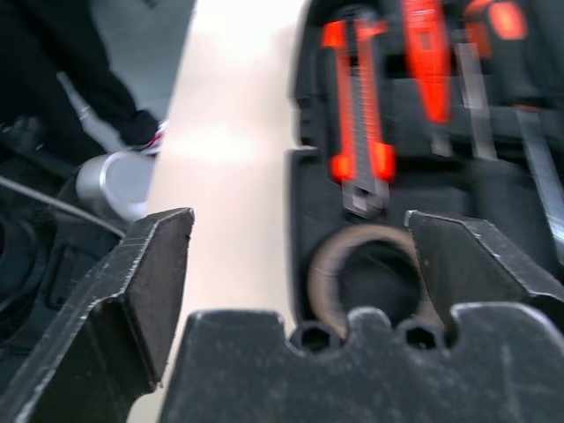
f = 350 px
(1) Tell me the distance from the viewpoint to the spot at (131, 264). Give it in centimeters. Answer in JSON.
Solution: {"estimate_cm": 6.3}
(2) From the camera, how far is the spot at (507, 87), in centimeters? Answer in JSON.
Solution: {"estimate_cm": 17.9}
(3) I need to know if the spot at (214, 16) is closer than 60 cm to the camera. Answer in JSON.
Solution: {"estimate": true}
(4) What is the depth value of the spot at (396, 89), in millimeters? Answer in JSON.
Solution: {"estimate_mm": 195}
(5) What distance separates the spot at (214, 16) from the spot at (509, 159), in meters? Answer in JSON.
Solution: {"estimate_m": 0.243}
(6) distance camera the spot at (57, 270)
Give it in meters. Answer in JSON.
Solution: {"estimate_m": 0.312}
